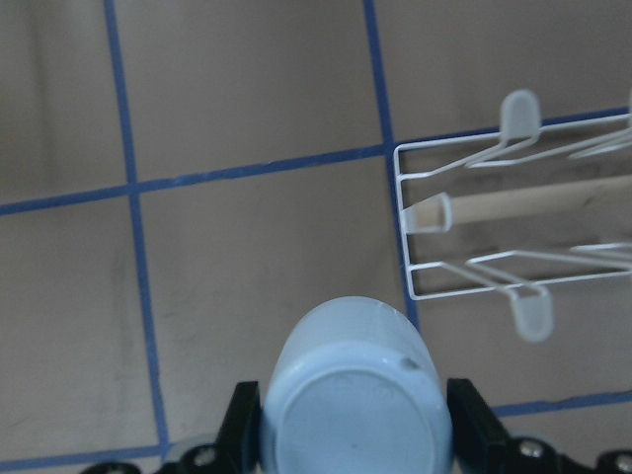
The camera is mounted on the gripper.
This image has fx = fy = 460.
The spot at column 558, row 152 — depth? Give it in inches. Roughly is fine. 16 in
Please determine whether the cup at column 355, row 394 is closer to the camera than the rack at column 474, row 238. yes
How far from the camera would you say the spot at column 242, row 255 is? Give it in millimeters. 416 mm
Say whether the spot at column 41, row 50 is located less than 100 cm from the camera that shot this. yes
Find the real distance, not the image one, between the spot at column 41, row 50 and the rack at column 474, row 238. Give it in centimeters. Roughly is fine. 44 cm
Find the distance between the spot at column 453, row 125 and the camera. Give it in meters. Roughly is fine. 0.40 m
